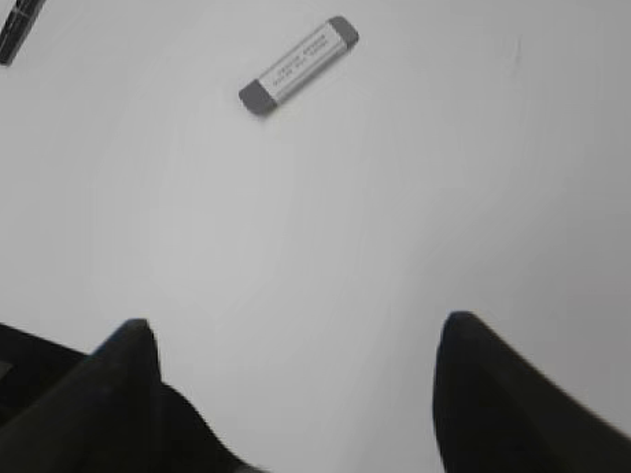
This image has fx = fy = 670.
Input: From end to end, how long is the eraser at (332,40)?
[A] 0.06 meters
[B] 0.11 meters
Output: [A] 0.06 meters
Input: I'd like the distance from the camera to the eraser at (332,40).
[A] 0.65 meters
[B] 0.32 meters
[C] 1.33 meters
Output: [B] 0.32 meters
